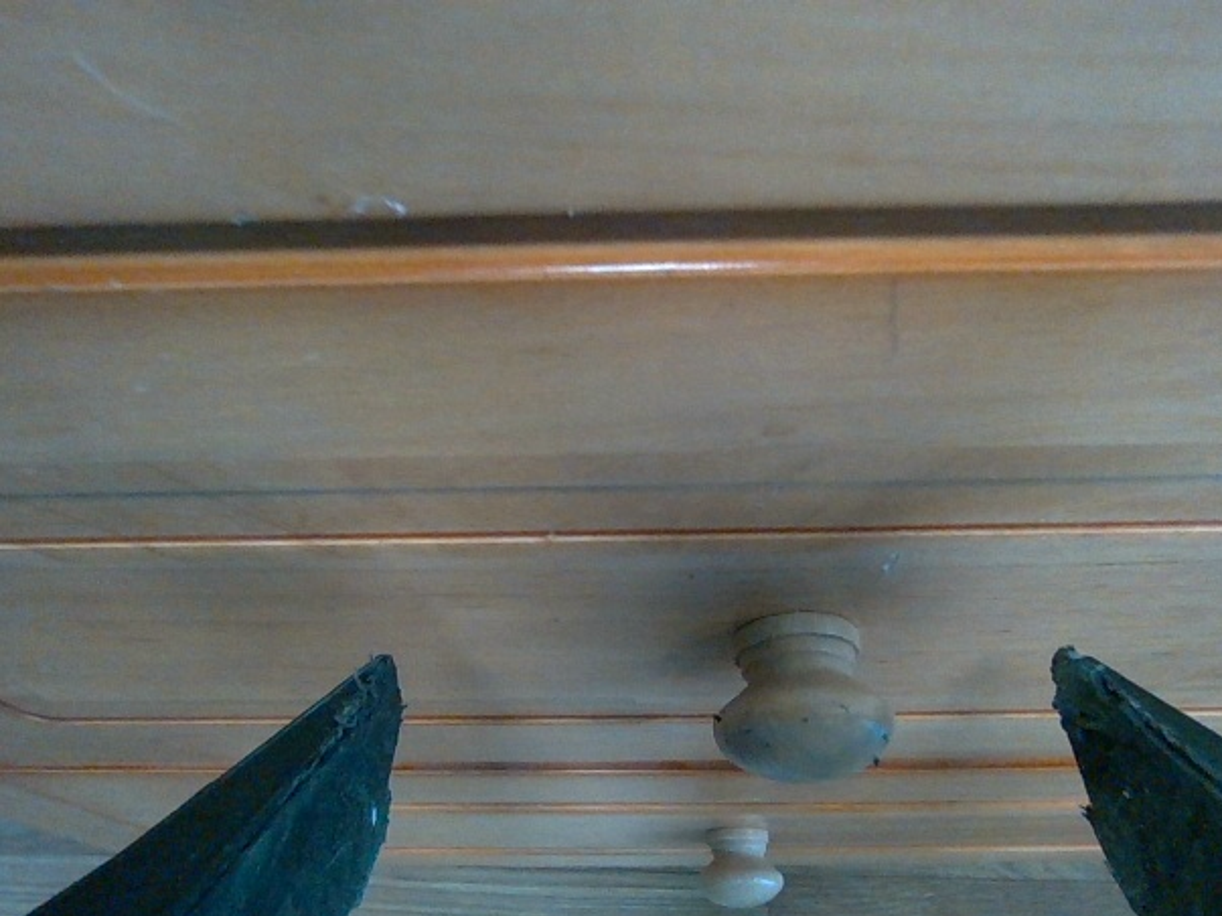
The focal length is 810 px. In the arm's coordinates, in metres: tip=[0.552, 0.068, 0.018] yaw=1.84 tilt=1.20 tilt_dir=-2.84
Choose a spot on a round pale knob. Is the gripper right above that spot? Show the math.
Round pale knob: at (740, 880)
Spot straight below the gripper: (712, 677)
Error right in the picture ≈ 0.009 m
Error up in the picture ≈ 0.013 m (measured parallel to the ground, though from here the point appears below the landing spot)
Picture right, in the arm's axes = (cos(yaw), sin(yaw)) = (cos(1.84), sin(1.84)) = (-0.266, 0.964)
Picture up, in the arm's axes = (-sin(yaw), cos(yaw)) = (-0.964, -0.266)
Move = error right × picture right + error up × picture up = 0.009 × (-0.266, 0.964) + 0.013 × (-0.964, -0.266) = (-0.015, 0.005) m
Target = tip + move = (0.552, 0.068) + (-0.015, 0.005) = (0.537, 0.073) m
Distance to move = √((-0.015)² + 0.005²) = 0.016 m
Lined up (within 0.02 m)? 0.016 < 0.02, so yes
